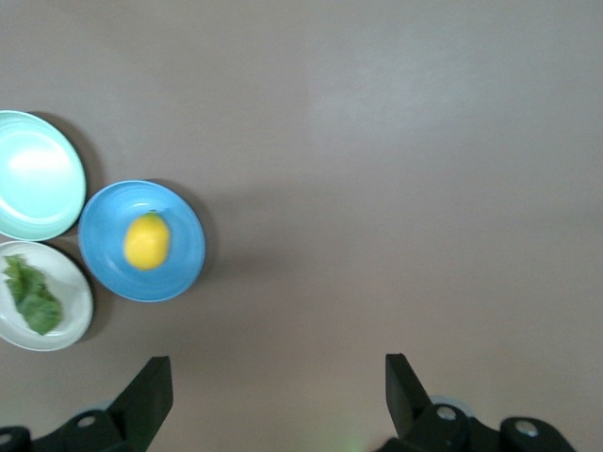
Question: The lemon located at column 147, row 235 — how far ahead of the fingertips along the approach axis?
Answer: around 366 millimeters

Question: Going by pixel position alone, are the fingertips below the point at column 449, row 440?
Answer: no

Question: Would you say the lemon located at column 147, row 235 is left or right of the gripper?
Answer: left

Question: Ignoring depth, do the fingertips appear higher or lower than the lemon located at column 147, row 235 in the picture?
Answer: lower

